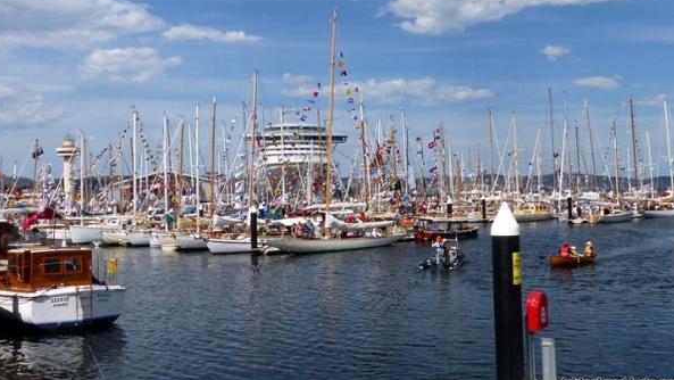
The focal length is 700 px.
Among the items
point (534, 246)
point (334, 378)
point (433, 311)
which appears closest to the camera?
point (334, 378)

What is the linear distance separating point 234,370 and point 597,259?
118ft

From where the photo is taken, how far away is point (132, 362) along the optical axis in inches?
896

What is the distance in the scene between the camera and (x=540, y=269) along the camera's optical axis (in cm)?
4566

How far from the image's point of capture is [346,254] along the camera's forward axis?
196ft

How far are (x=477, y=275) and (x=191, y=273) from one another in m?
19.2

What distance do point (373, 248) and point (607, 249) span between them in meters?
20.1

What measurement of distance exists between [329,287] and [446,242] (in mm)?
12698

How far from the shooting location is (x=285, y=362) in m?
22.4

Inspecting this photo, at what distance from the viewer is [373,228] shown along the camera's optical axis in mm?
67963

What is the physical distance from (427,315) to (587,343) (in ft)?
24.5

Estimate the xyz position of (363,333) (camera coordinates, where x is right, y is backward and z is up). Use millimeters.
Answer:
(992, -26588, -5464)

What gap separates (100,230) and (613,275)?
56.0 m

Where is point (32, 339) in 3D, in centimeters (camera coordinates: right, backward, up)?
(-1123, -2564, -551)

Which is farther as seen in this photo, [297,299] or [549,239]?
[549,239]

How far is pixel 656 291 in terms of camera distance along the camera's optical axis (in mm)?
35039

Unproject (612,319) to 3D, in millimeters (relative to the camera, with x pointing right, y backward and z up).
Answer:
(11030, -28197, -5177)

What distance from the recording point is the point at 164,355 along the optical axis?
23659 millimetres

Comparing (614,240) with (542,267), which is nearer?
(542,267)

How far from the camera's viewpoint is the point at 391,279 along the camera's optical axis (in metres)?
42.4

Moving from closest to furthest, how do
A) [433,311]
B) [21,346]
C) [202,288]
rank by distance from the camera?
[21,346], [433,311], [202,288]

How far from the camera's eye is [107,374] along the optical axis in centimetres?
2132

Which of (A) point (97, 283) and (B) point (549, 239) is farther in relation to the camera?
(B) point (549, 239)
